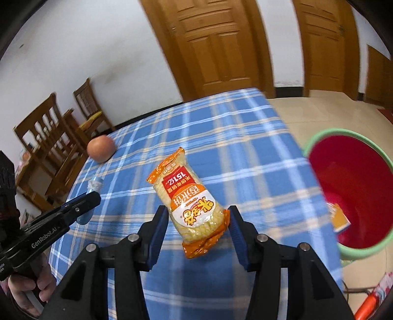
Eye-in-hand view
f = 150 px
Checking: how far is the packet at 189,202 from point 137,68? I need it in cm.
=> It comes to 162.7 cm.
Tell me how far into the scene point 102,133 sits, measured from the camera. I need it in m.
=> Approximately 1.796 m.
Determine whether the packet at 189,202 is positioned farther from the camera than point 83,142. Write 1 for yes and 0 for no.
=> 0
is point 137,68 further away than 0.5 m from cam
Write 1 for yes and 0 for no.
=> 1
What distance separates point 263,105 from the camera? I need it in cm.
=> Maybe 27.1 cm.
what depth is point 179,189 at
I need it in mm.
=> Looks like 124 mm.
